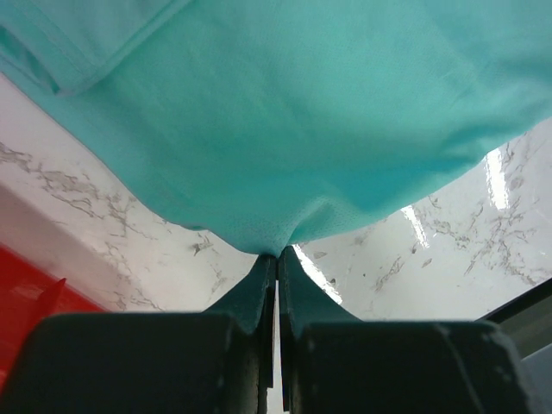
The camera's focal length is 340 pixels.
the cloth near column 285, row 130 depth: 19 centimetres
distance camera to the spot at pixel column 514, row 77: 20 centimetres
real distance the cloth near column 285, row 130 to the spot at pixel column 514, row 77: 14 centimetres
range to the spot at pixel column 264, row 153: 19 centimetres
the spot at pixel column 428, row 50 camera range: 18 centimetres
the spot at pixel column 404, row 63 distance from lens: 18 centimetres
the spot at pixel column 193, row 252 depth from viewpoint: 22 centimetres
sensor-to-spot at pixel column 530, row 123 distance: 22 centimetres
